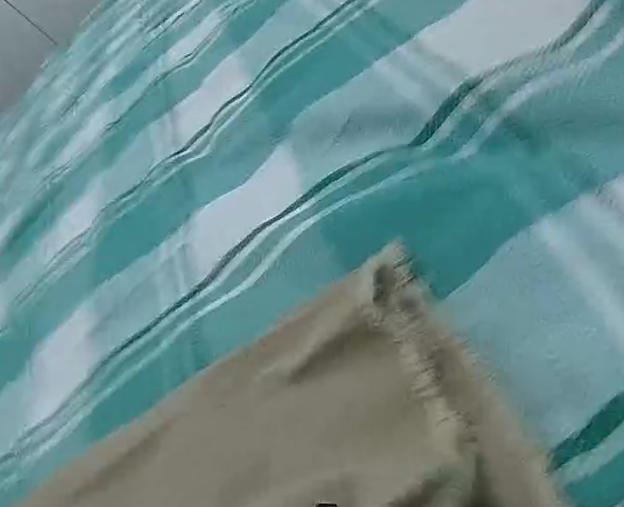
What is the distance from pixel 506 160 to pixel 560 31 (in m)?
0.09

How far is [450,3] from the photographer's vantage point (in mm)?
297

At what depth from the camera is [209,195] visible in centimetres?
35.5

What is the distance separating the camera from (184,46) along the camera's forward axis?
59.8 centimetres

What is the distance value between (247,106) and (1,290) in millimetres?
361

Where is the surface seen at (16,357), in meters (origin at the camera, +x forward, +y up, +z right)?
(0.419, -0.078, -0.263)

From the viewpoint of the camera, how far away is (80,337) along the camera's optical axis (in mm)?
360

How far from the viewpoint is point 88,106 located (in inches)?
28.75

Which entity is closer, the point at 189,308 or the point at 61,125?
the point at 189,308

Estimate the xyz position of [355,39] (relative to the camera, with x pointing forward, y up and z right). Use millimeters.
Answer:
(347, 148, 27)

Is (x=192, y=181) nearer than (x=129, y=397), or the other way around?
(x=129, y=397)

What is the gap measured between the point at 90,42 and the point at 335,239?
3.763ft

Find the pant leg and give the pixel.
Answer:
[163,478]

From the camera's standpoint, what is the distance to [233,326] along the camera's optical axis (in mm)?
259

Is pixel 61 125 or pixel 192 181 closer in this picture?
pixel 192 181

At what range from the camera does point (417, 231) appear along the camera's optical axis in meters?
0.22

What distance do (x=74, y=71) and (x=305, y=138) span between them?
0.91 m

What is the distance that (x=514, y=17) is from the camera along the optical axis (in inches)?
10.18
